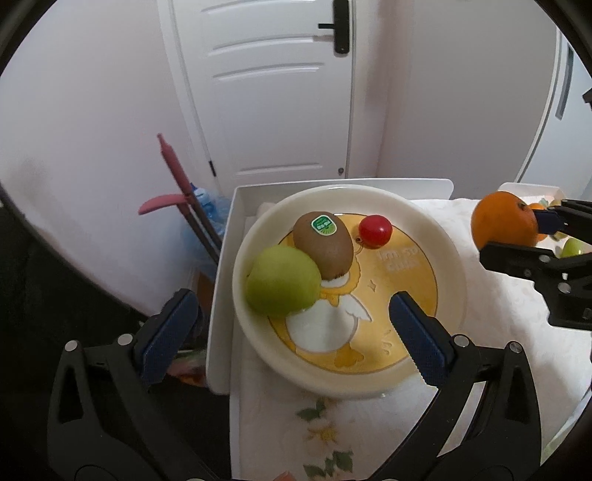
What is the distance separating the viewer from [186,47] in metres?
0.66

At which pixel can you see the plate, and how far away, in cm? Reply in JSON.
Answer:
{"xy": [450, 259], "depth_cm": 17.1}

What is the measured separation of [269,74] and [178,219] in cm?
75.0

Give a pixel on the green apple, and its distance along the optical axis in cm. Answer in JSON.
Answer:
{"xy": [283, 281], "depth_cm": 14.4}

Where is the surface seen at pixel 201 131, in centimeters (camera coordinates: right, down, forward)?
(-46.5, -47.4, 100.2)

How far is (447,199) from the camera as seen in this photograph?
0.821 ft

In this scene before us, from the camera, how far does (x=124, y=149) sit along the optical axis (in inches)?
21.09

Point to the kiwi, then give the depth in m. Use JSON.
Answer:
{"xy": [323, 244], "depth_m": 0.176}

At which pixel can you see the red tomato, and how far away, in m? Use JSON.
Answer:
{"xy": [375, 229], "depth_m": 0.199}

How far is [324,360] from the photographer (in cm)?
14.6

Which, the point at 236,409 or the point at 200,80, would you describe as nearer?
the point at 236,409

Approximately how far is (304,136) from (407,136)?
19.67 inches

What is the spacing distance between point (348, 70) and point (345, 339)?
1.03 metres

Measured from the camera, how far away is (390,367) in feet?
0.44

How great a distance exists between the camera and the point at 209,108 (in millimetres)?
917

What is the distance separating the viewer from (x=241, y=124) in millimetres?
1005

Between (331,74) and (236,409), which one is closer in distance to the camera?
(236,409)

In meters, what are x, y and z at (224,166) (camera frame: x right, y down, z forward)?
(-0.388, -0.328, 1.181)

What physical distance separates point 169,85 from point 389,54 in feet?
3.21

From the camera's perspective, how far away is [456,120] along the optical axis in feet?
1.60

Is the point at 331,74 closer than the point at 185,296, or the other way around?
the point at 185,296
